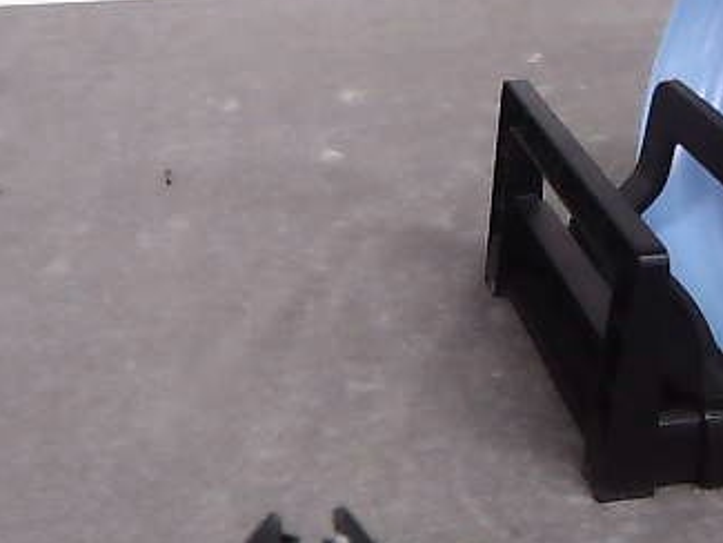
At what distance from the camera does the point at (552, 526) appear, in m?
approximately 0.279 m
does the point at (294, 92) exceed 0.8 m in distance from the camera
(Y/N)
N
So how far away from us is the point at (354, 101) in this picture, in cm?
approximately 53.8 cm
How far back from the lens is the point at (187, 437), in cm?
approximately 31.0 cm
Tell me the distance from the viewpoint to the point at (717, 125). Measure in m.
approximately 0.313 m
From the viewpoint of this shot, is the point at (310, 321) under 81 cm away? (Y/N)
Y
